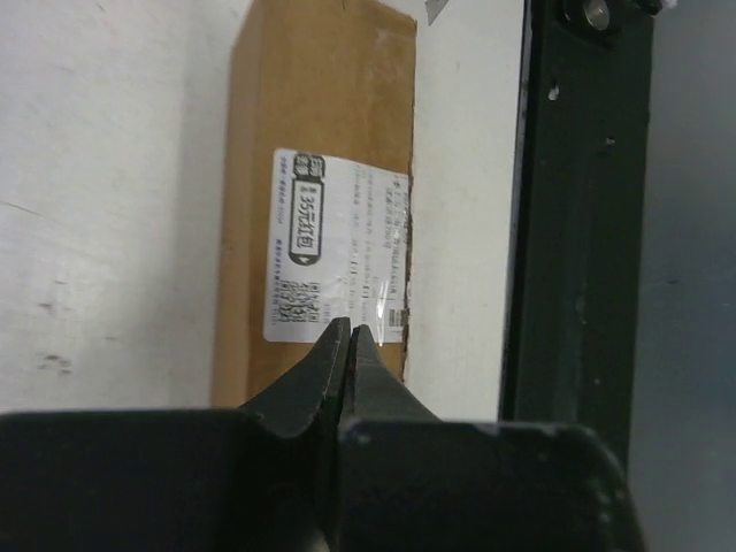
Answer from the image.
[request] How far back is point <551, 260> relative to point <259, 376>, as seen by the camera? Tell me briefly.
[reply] Close to 0.166 m.
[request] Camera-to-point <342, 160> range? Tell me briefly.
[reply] It's 0.190 m away.
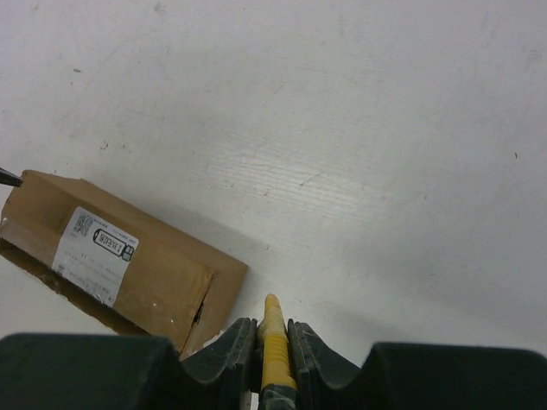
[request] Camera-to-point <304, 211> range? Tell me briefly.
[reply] It's 0.307 m away.
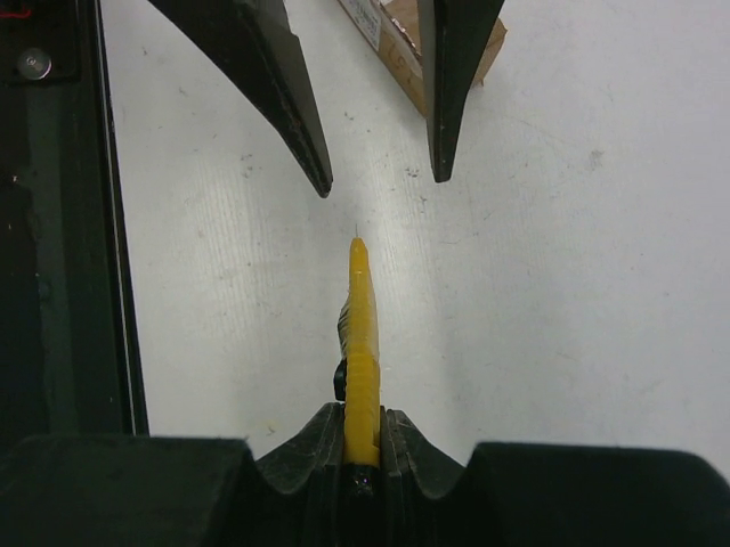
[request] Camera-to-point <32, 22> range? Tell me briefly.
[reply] It's 0.393 m away.
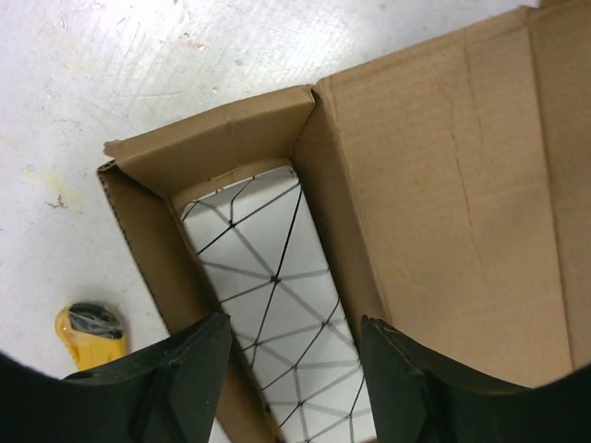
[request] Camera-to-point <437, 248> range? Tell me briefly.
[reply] It's 0.134 m away.
